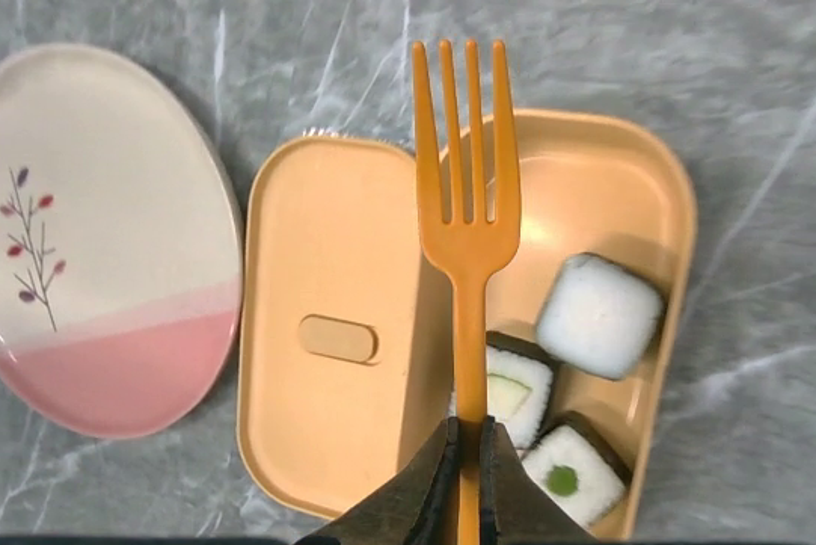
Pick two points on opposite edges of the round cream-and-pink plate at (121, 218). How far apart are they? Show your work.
Actual span ≈ 20.1 cm
Opposite edges: (119, 56), (119, 437)
Apparent span = 437 - 56 = 381 px
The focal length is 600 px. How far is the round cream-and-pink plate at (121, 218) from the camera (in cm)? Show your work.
Distance from the camera = focal length * actual span / apparent span = 600 * 20.1 / 381 = 31.7 cm
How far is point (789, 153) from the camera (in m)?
0.229
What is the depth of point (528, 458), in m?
0.253
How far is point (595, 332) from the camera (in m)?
0.230
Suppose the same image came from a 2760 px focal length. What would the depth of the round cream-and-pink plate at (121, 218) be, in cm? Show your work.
Distance from the camera = focal length * actual span / apparent span = 2760 * 20.1 / 381 = 145.6 cm
